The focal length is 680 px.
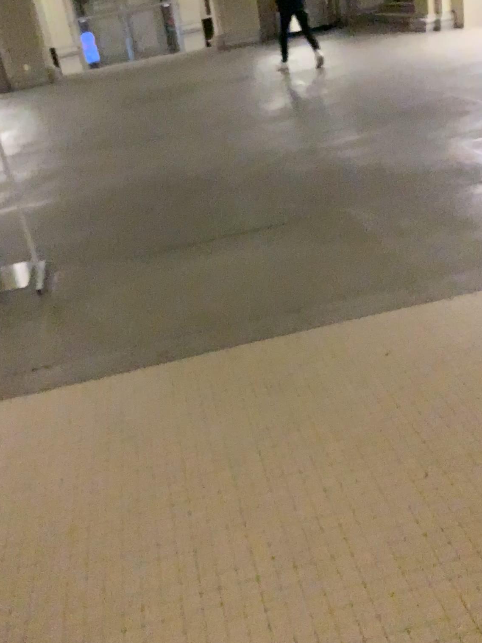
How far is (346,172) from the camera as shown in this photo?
170 inches

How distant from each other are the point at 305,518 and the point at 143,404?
0.79 m

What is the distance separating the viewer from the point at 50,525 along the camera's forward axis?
183 centimetres

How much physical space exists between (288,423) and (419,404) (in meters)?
0.39

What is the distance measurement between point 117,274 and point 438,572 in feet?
7.67

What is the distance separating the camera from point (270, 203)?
399 cm

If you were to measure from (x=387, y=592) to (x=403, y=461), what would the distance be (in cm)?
42

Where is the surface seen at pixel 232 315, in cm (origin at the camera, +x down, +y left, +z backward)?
(-3, 4, -279)

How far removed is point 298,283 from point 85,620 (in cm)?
173

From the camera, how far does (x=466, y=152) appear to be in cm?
428

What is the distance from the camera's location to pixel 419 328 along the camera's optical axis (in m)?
2.42

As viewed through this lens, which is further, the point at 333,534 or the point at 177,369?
the point at 177,369

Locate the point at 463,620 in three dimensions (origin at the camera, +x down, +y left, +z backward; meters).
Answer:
(0.59, -0.44, -1.39)

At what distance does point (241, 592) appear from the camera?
5.05ft

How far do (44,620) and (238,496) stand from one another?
541mm

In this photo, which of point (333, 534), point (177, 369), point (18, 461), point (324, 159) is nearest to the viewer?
point (333, 534)

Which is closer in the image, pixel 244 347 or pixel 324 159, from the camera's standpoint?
pixel 244 347

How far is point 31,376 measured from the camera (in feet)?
8.58

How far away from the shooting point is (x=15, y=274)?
3566mm

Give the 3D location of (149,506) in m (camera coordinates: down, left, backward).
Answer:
(0.49, 0.24, -1.83)

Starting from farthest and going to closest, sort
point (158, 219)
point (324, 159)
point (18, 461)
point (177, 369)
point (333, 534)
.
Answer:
point (324, 159), point (158, 219), point (177, 369), point (18, 461), point (333, 534)

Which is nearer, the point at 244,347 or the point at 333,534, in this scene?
the point at 333,534

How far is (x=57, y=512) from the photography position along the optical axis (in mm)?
1873
